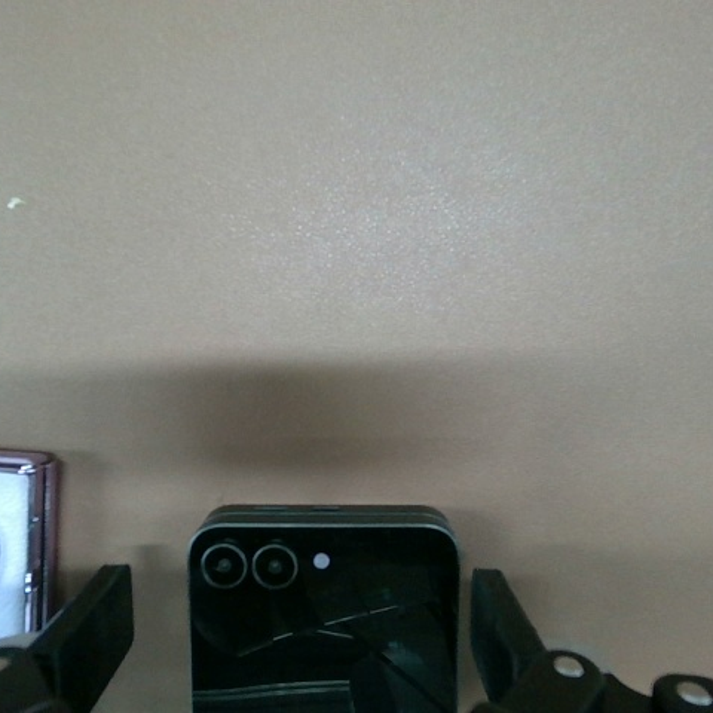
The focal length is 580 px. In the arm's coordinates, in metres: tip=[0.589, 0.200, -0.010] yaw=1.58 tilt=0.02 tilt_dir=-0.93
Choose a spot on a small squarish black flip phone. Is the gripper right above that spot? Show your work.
Small squarish black flip phone: pixel (324, 594)
Spot straight below the gripper: (302, 580)
Gap right in the image: about 0.007 m
Gap up in the image: about 0.003 m
Image right, in the arm's axes = (cos(yaw), sin(yaw)) = (cos(1.58), sin(1.58)) = (-0.009, 1.000)
Image up, in the arm's axes = (-sin(yaw), cos(yaw)) = (-1.000, -0.009)
Move = gap right * image right + gap up * image up = 0.007 * (-0.009, 1.000) + 0.003 * (-1.000, -0.009) = (-0.003, 0.007) m
New position = tip + move = (0.589, 0.200) + (-0.003, 0.007) = (0.586, 0.207) m
Distance to move = sqrt((-0.003)^2 + 0.007^2) = 0.008 m
Lined up (within 0.02 m)? 0.008 < 0.02, so yes
